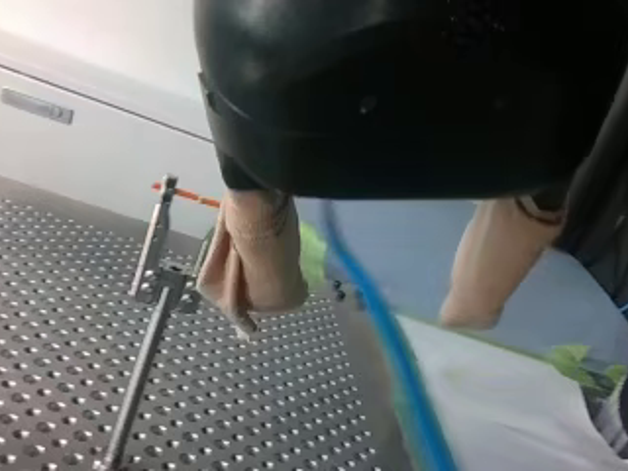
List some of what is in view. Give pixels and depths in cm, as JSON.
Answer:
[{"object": "thin post", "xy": [140, 362], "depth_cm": 30.7}]

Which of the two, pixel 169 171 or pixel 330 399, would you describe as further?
pixel 169 171

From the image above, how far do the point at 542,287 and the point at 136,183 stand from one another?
2.438ft

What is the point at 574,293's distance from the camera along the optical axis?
102.6 cm

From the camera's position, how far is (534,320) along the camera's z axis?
882 mm

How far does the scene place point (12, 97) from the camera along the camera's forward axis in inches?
41.57

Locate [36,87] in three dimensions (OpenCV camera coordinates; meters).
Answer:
(-0.473, -0.252, 1.058)

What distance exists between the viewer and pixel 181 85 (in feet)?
4.286

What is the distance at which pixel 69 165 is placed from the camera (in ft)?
3.565

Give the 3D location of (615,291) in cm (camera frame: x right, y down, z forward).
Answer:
(55.3, 10.3, 106.9)

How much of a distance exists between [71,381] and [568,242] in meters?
1.065

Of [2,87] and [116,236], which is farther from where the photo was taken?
[2,87]

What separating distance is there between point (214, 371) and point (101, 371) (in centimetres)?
8.2

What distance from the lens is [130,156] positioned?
3.604 ft

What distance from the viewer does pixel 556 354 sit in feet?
2.654

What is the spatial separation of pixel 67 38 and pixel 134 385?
1134 millimetres

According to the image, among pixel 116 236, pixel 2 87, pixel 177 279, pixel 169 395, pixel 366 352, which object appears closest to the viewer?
pixel 177 279

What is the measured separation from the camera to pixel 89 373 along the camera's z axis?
1.307 ft
